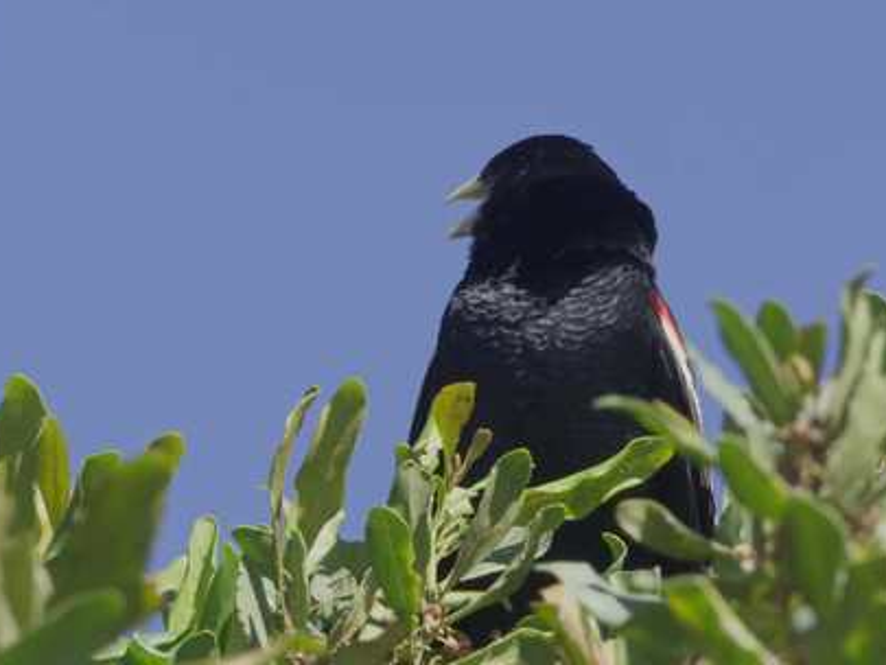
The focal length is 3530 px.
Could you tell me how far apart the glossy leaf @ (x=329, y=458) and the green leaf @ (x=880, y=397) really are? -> 23.5 centimetres.
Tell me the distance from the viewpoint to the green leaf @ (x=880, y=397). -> 75.4 centimetres.
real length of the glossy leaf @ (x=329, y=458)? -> 4.5 centimetres.
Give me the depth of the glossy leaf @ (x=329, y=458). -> 95.0 centimetres.
